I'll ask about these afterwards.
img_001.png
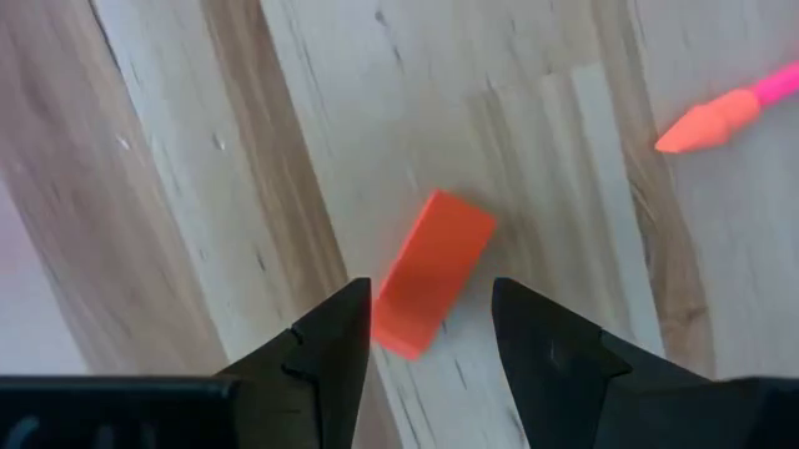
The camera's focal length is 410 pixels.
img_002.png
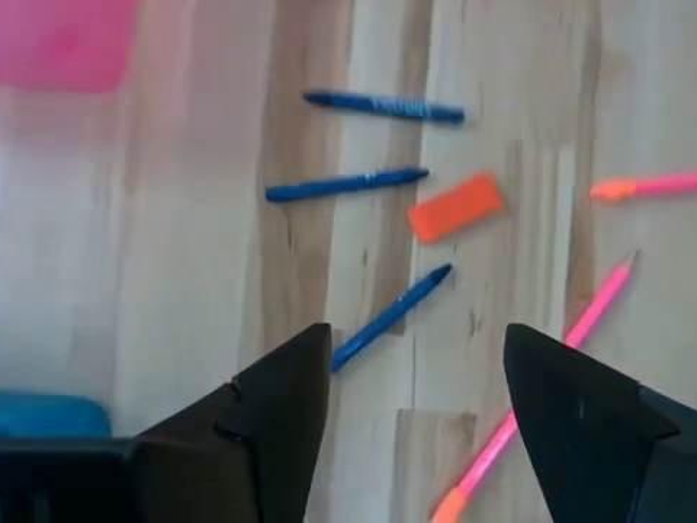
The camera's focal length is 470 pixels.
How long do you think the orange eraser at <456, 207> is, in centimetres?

Estimated 5.3 cm.

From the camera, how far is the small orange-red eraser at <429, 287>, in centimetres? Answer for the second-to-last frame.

It's roughly 11.9 cm from the lens.

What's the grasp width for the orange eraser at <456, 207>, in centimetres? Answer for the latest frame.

Around 2.2 cm across.

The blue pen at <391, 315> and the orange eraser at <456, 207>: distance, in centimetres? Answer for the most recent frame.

It's about 7.0 cm.

